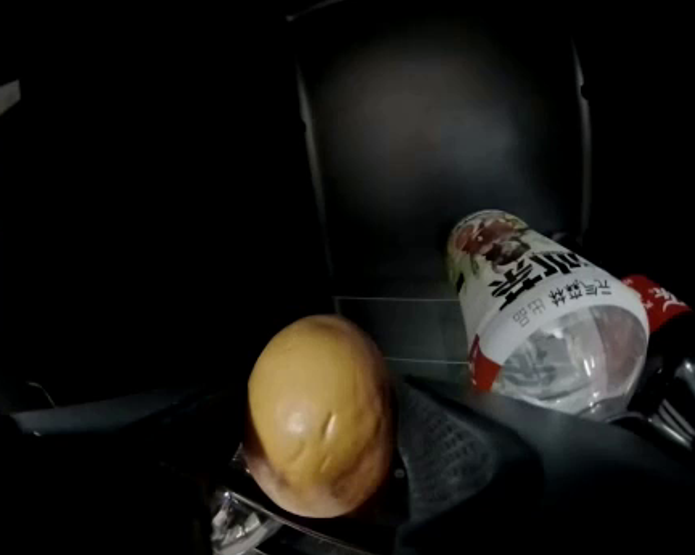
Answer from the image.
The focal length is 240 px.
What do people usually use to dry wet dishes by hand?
A dish towel

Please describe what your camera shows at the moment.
A rounded, yellowish-brown item sits near the gripper, with a clear labelled plastic bottle lying to its right against a dark background.

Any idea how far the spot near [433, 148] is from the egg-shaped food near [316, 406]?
24.3 centimeters

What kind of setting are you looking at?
It is a dark space with black surfaces, like the inside of a black bin or container.

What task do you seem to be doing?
Handling a rounded, yellowish-brown item

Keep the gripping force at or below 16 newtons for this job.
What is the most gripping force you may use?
16 newtons

